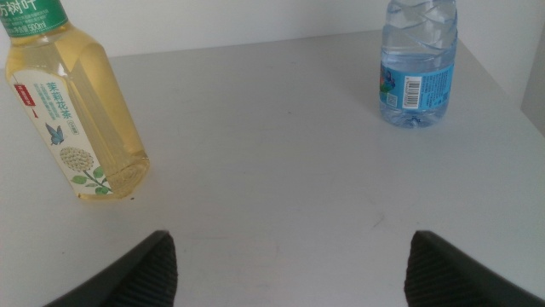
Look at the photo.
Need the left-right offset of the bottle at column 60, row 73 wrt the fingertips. Approximately 15.6 centimetres to the left.
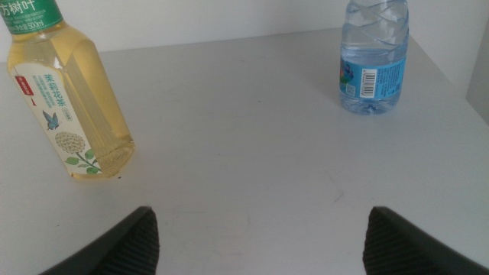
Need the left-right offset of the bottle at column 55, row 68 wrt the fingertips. Approximately 15.6 centimetres to the left.
